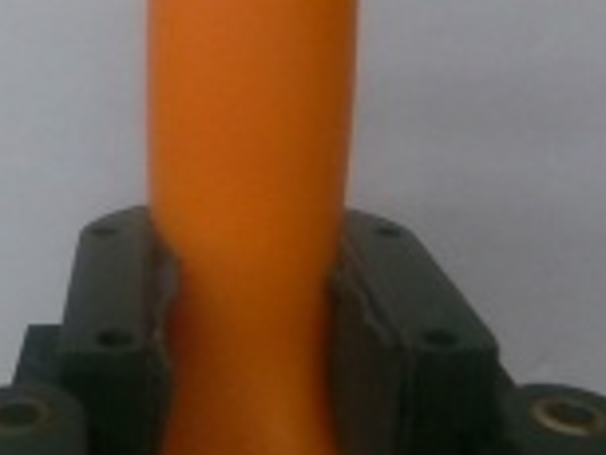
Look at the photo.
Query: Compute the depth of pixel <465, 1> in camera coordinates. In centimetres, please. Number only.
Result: 18
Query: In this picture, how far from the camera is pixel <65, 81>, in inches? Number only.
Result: 7
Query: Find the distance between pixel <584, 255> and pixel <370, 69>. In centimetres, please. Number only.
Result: 5
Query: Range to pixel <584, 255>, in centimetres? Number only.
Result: 15
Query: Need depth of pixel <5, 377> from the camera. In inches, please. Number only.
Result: 6
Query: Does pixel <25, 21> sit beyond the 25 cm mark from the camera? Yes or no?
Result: no
